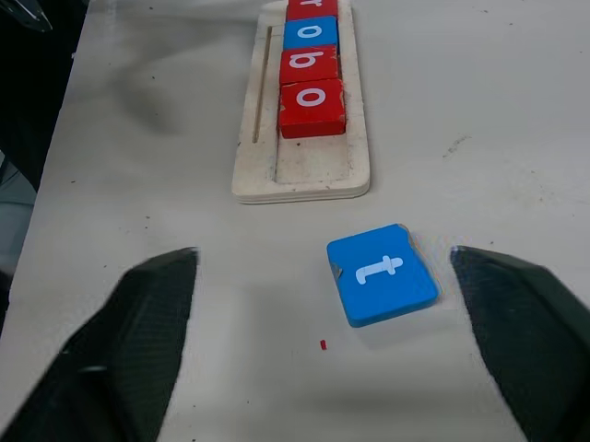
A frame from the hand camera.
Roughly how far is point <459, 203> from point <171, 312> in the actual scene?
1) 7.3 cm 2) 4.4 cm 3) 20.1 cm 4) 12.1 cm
4) 12.1 cm

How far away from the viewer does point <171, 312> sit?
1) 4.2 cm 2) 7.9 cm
2) 7.9 cm

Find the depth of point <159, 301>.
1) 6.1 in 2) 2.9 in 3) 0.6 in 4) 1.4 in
2) 2.9 in

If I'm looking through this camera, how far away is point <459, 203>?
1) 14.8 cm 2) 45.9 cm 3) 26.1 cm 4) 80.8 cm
1) 14.8 cm

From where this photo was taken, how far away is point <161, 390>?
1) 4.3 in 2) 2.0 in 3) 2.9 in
3) 2.9 in

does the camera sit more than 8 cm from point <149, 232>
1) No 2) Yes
2) Yes

